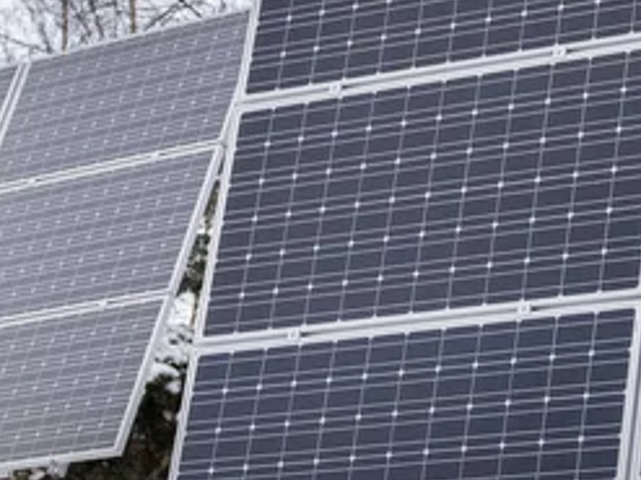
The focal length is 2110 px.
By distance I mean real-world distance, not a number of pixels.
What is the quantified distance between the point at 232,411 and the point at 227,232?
1.00 m

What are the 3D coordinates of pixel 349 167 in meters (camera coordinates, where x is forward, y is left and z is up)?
(10.17, -0.14, 0.35)

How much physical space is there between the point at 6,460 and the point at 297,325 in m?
2.51

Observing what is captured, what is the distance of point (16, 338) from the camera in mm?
12415

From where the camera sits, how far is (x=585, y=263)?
915 cm

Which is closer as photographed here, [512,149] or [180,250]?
[512,149]

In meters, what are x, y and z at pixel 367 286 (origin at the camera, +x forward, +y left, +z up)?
(9.75, -0.22, -0.22)

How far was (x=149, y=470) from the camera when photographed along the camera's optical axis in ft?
63.4

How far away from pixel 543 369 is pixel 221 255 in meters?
1.97

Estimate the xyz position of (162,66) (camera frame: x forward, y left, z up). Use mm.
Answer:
(13335, 992, 1093)

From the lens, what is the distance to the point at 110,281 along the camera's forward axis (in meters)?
12.2

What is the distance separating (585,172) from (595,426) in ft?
4.15

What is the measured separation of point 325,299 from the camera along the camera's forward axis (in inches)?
387

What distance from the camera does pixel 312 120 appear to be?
10428 millimetres

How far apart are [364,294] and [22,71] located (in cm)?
507

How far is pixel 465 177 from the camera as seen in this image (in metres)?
9.77

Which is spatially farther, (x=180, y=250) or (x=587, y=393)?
(x=180, y=250)

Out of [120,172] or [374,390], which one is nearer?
[374,390]

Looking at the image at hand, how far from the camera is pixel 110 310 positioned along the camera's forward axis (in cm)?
1212

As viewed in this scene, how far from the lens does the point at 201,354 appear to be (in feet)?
33.1

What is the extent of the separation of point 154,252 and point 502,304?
336 cm
